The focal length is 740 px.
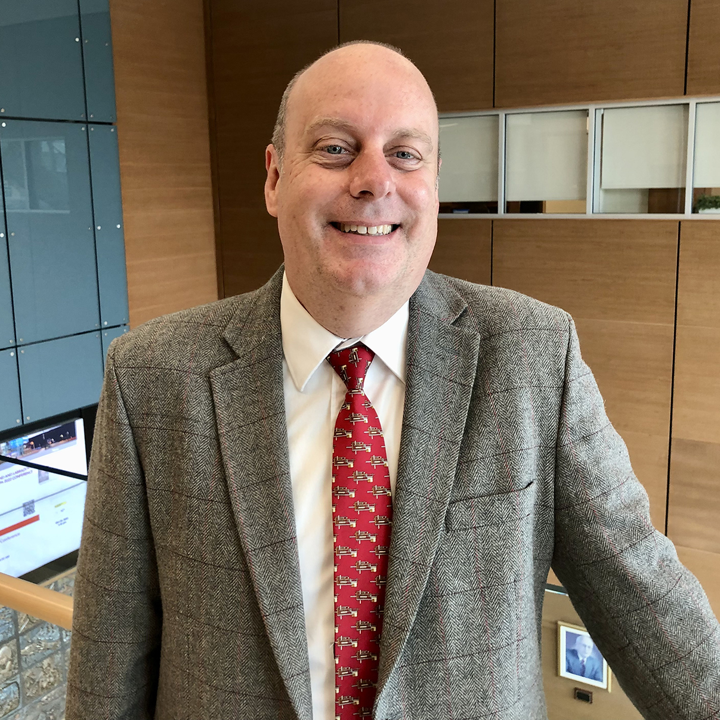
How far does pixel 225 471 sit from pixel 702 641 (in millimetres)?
713

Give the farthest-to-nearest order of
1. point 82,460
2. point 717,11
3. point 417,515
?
point 82,460
point 717,11
point 417,515

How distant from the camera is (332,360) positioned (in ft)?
3.84

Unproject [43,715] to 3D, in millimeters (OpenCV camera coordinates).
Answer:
(-788, 886, 1846)

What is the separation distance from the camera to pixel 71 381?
5.35 metres

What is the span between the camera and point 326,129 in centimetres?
108

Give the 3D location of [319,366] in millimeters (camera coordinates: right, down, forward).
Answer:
(-64, 10, 1174)

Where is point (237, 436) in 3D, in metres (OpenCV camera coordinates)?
(-0.18, 0.12, 1.12)

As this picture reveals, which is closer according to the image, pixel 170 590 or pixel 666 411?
pixel 170 590

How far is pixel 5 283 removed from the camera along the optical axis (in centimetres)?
478

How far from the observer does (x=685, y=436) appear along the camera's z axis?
507cm

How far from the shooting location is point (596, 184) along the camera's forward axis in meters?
5.11

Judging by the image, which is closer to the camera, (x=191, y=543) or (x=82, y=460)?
(x=191, y=543)

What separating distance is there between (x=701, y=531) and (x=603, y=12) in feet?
11.6

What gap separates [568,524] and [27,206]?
4730mm

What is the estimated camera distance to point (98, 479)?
3.79ft

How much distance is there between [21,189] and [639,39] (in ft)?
13.5

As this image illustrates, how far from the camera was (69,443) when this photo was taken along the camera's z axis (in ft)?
17.9

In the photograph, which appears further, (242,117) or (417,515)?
(242,117)

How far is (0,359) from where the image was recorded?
483 cm

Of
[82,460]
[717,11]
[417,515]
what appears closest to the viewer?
[417,515]

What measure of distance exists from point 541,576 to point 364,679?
0.31 metres

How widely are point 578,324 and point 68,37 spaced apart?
13.4ft
